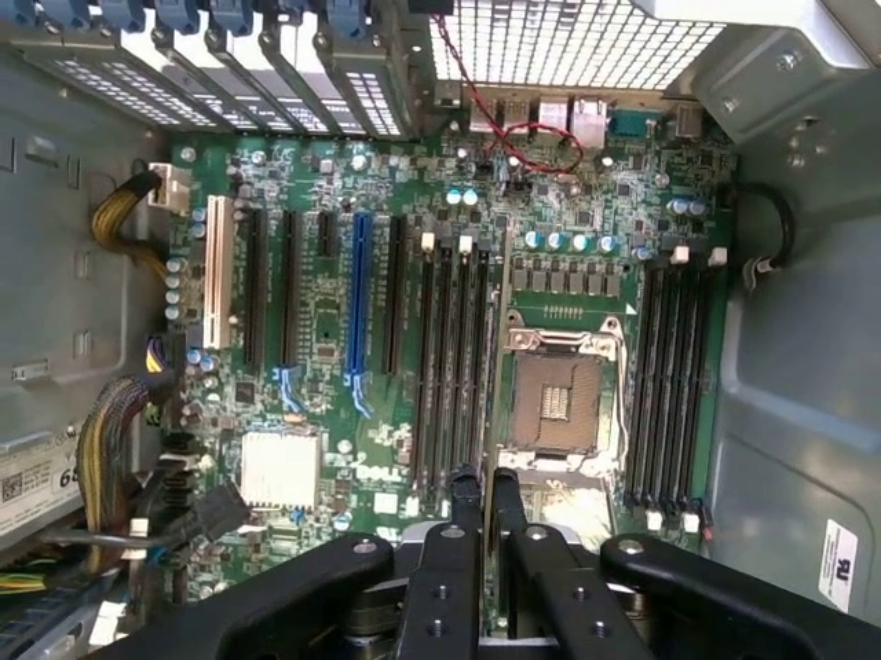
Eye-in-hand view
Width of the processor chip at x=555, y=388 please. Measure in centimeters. I'd say 4.8 centimeters.
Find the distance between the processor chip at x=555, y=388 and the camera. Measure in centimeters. It's 31.0 centimeters away.
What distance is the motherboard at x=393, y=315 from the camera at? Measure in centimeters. That's 30.5 centimeters.
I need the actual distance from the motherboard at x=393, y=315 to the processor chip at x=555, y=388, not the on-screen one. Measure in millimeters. approx 101 millimeters
